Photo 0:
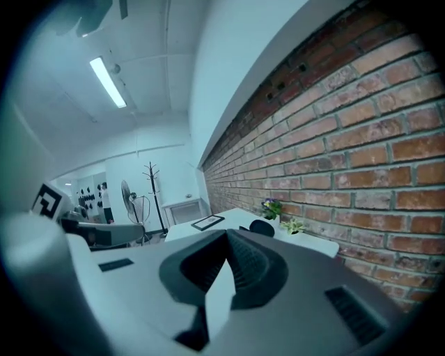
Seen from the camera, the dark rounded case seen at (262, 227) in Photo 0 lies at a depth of 18 inches.
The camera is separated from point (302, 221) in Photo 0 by 14 inches.
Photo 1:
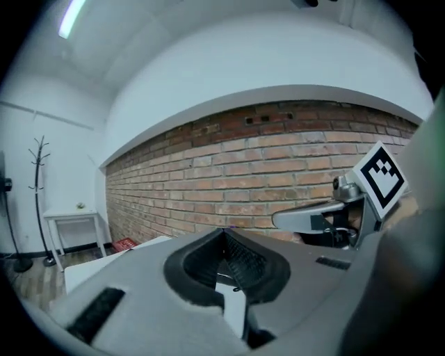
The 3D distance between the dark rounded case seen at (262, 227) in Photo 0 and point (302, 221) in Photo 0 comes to 7 inches.
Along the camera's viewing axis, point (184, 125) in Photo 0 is 105 inches out.
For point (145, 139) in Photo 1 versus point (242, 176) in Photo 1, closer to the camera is point (242, 176) in Photo 1.
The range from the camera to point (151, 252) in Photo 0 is 2 inches.
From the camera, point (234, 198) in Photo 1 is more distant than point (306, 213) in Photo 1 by 14 inches.
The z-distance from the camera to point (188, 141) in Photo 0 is 105 inches.
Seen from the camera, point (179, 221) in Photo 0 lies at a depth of 95 inches.
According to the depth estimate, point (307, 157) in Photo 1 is 14 inches from the camera.
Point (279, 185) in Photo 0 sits 18 inches from the camera.
